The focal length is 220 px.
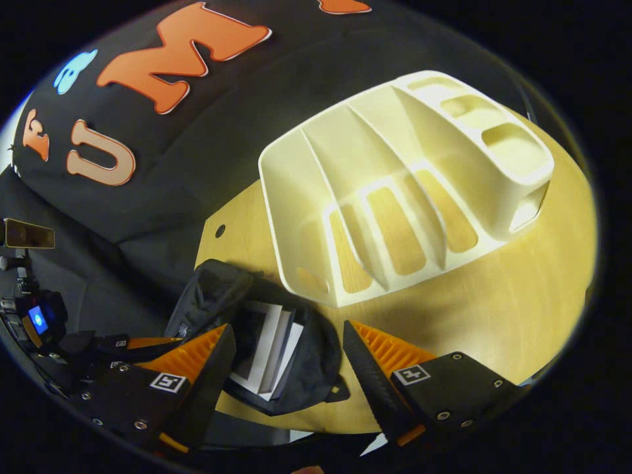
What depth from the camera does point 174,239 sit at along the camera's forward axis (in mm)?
918

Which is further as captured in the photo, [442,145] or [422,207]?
[422,207]

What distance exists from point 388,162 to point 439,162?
0.307ft

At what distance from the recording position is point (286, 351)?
253 mm

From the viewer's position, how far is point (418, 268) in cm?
25.3

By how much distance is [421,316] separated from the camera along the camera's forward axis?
220 millimetres

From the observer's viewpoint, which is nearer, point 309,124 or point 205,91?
point 309,124

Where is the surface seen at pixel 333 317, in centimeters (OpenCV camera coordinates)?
(2.9, 13.1, 28.7)

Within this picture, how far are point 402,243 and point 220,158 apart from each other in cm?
56.2

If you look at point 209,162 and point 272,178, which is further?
point 209,162

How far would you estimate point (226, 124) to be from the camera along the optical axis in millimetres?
444

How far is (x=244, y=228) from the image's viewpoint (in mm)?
583

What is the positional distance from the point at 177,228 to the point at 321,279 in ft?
2.898

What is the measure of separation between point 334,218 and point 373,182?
10.7 centimetres

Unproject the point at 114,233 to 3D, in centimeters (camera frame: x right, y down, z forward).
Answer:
(-103.3, -3.5, 73.5)

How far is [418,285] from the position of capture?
0.244 m

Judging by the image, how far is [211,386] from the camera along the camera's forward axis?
0.072 meters

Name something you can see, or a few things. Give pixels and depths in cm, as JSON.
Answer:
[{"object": "schoolbag", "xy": [311, 369], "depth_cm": 22.6}, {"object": "bookshelf", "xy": [403, 184], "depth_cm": 33.7}]
